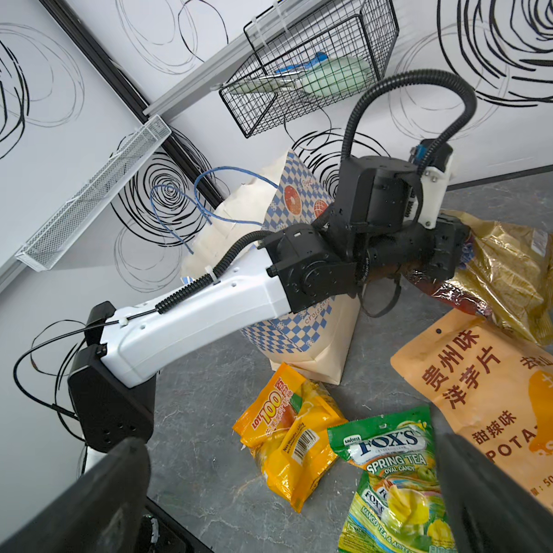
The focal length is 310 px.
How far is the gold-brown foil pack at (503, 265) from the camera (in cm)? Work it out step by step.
True size ≈ 12.7 cm
Opposite edges: (480, 315), (522, 226)
Size in pixels = √((522 − 480)² + (315 − 226)²) = 98 px
Distance = focal length × true size ÷ size in pixels = 310 × 12.7 ÷ 98 = 40.2 cm
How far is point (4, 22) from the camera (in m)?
0.653
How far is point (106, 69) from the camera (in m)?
0.785
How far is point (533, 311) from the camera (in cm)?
38.8
